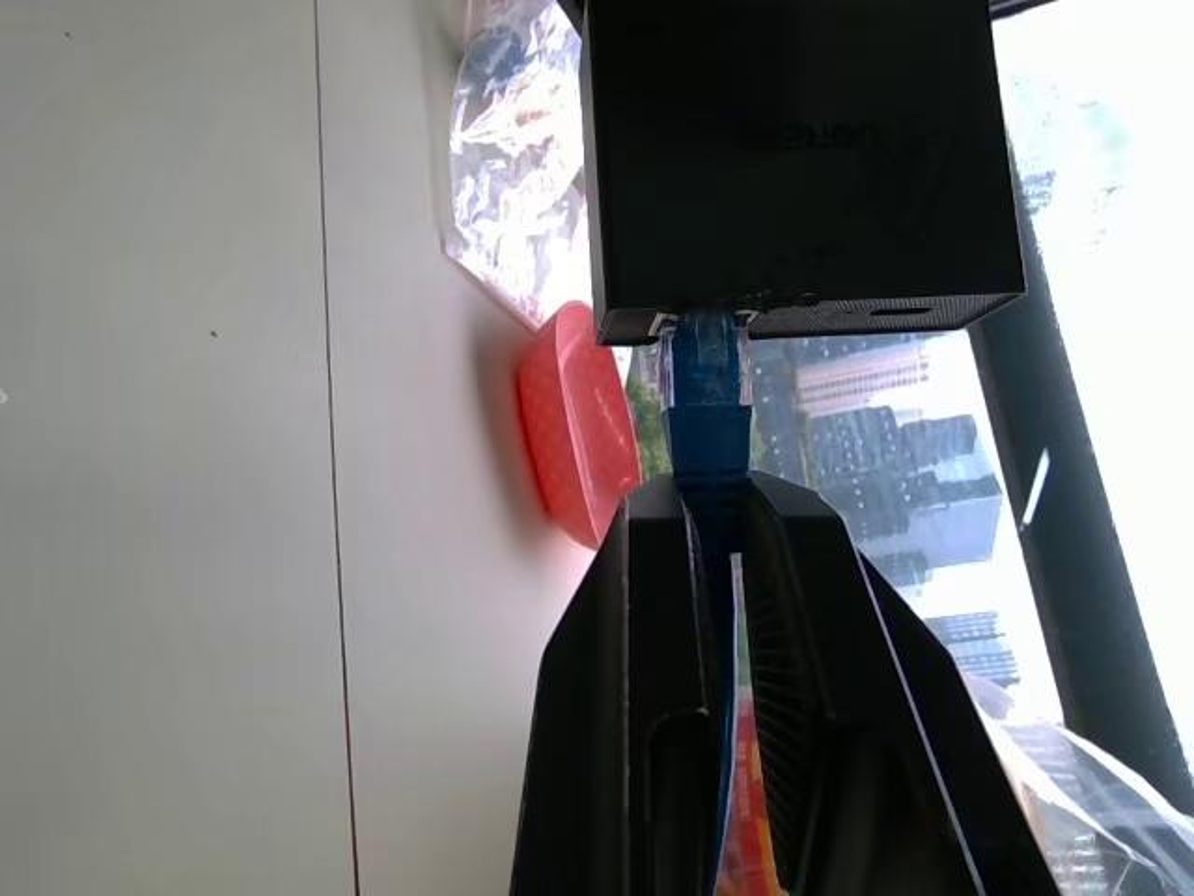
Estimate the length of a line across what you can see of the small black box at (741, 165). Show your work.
True size ≈ 5.1 cm
Edges: (586, 173), (1005, 154)
Size in pixels = sqrt((1005 - 586)^2 + (173 - 154)^2) = 419 px
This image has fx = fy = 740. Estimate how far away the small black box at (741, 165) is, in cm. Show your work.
Distance = focal length * true size / size in pixels = 740 * 5.1 / 419 = 9.0 cm
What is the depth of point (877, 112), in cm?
8.9
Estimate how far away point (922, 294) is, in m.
0.09
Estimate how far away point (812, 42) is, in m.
0.09
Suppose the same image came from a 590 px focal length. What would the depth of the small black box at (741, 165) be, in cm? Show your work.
Distance = focal length * true size / size in pixels = 590 * 5.1 / 419 = 7.2 cm
